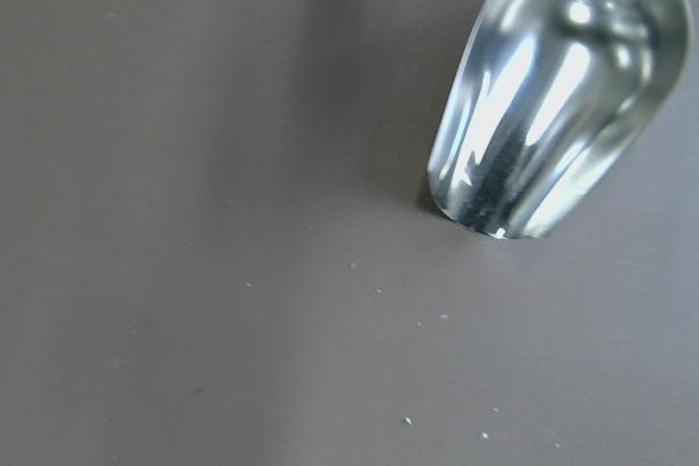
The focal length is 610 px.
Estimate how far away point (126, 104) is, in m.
0.321
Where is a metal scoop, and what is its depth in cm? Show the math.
Pixel: (561, 80)
Edges: (476, 19), (665, 99)
Size in pixels = sqrt((665 - 476)^2 + (99 - 19)^2) = 205 px
Actual size ≈ 10.1 cm
Depth = focal length * actual size / size in pixels = 610 * 10.1 / 205 = 30.1 cm
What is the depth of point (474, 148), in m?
0.306
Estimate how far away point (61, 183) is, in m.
0.317
